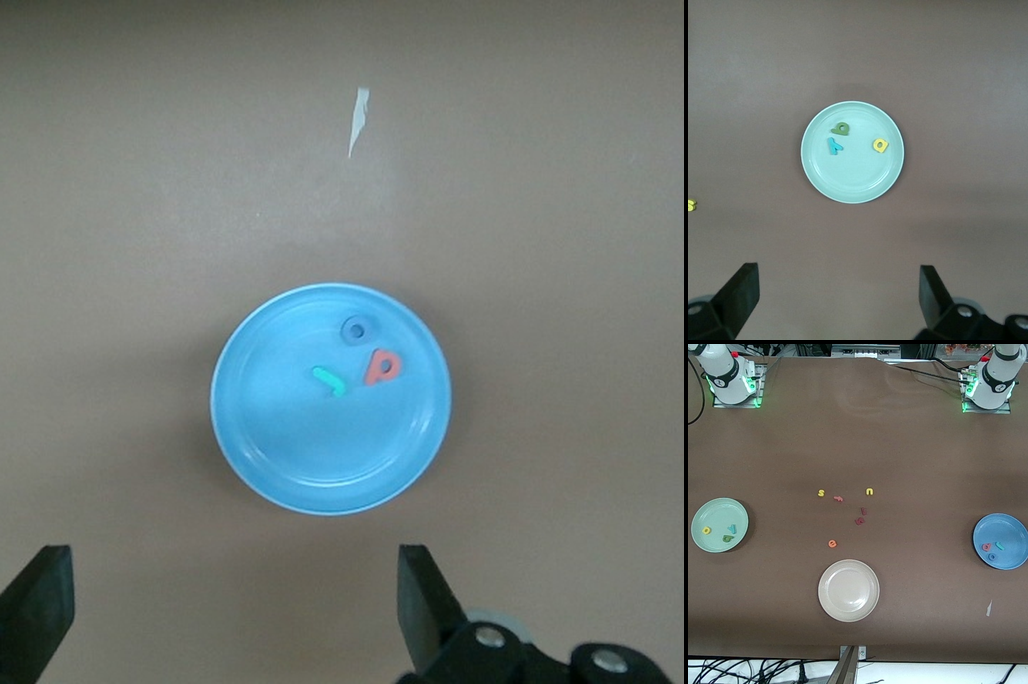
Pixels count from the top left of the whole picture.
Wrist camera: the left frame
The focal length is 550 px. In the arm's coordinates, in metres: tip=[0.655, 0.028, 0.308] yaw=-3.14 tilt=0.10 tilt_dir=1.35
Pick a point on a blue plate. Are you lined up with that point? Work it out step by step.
Blue plate: at (268, 440)
Spot straight below the gripper: (267, 357)
Error right in the picture: about -0.001 m
Error up in the picture: about -0.072 m
Picture right, in the arm's axes = (cos(yaw), sin(yaw)) = (cos(-3.14), sin(-3.14)) = (-1.000, -0.002)
Picture up, in the arm's axes = (-sin(yaw), cos(yaw)) = (0.002, -1.000)
Move = error right * picture right + error up * picture up = -0.001 * (-1.000, -0.002) + (-0.072) * (0.002, -1.000) = (0.001, 0.072) m
Target = tip + move = (0.655, 0.028) + (0.001, 0.072) = (0.656, 0.100) m
Distance to move = sqrt(0.001^2 + 0.072^2) = 0.072 m
Lined up (within 0.02 m)? 0.072 >= 0.02, so no
